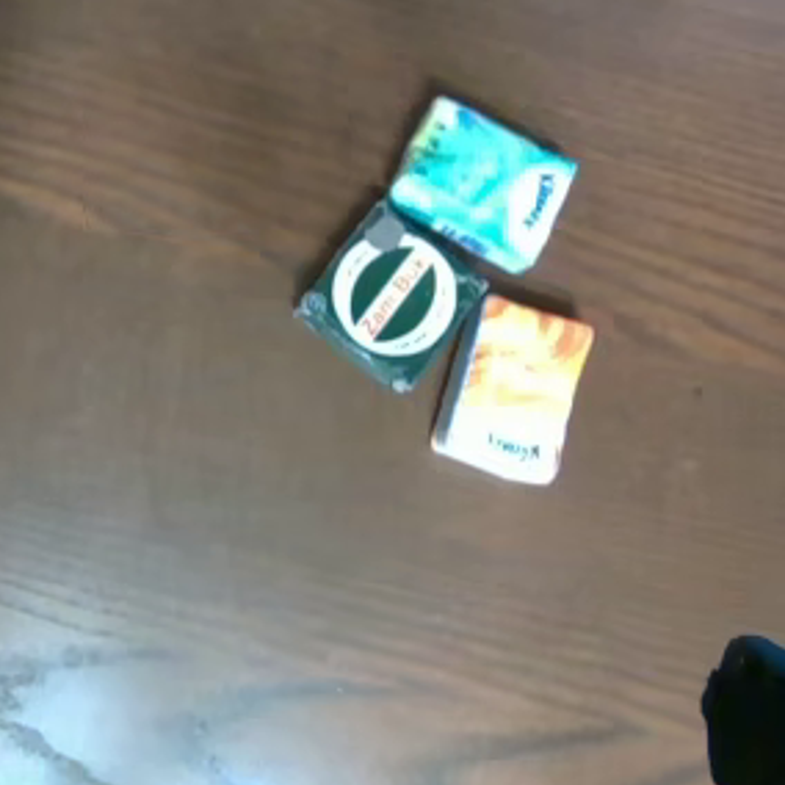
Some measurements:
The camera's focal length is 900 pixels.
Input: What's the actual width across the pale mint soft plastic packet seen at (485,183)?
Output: 7.2 centimeters
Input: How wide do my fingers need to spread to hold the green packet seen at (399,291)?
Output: 6.3 centimeters
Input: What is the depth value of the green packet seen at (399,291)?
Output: 40.1 centimeters
